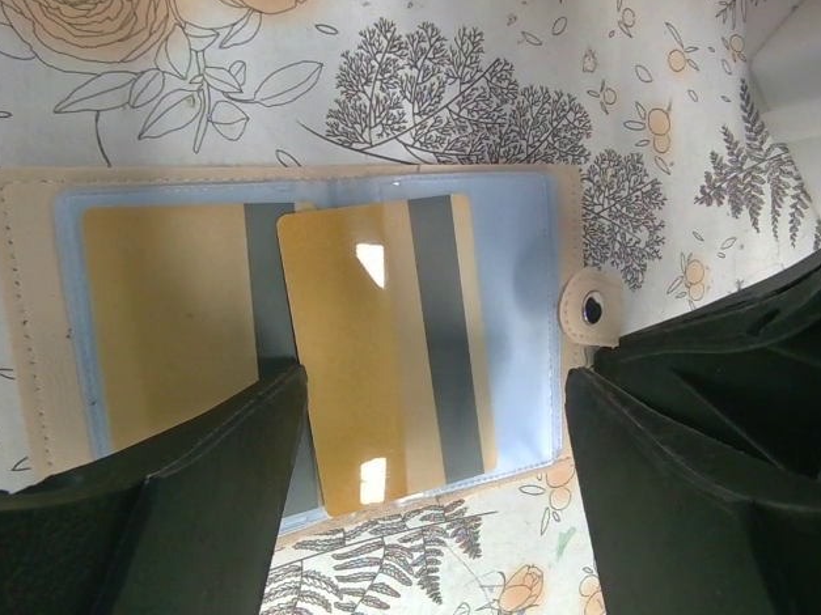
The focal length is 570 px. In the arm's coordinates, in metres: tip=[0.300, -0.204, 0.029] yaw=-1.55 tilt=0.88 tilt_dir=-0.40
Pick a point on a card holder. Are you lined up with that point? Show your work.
Card holder: pixel (20, 316)
Spot straight below the gripper: (403, 362)
Offset right in the image ≈ -0.095 m
Offset up in the image ≈ 0.018 m
Image right, in the arm's axes = (cos(yaw), sin(yaw)) = (cos(-1.55), sin(-1.55)) = (0.021, -1.000)
Image up, in the arm's axes = (-sin(yaw), cos(yaw)) = (1.000, 0.021)
Move = offset right · image right + offset up · image up = -0.095 · (0.021, -1.000) + 0.018 · (1.000, 0.021) = (0.016, 0.095) m
Target = tip + move = (0.300, -0.204) + (0.016, 0.095) = (0.316, -0.109) m
Length of the move = √(0.016² + 0.095²) = 0.096 m
Lined up (within 0.02 m)? 0.096 ≥ 0.02, so no
